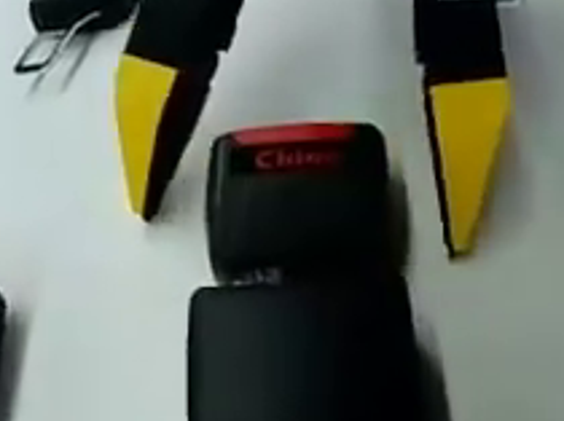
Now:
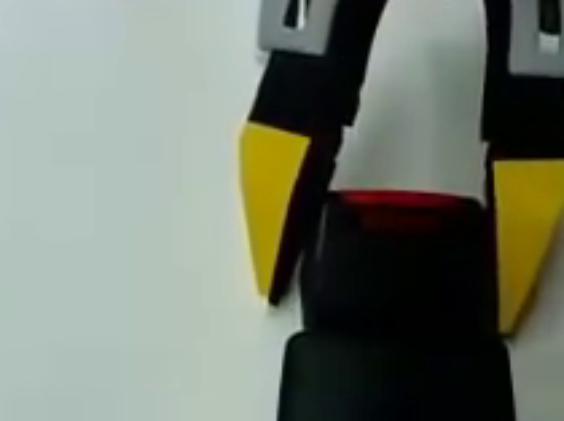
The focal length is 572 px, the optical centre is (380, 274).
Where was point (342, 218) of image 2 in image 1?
moved
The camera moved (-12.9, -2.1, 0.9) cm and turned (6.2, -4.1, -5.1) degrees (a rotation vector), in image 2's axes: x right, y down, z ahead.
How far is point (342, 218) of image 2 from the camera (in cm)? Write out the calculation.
In image 1: it moved, so can't triangulate
Depth by eye: about 15.2 cm
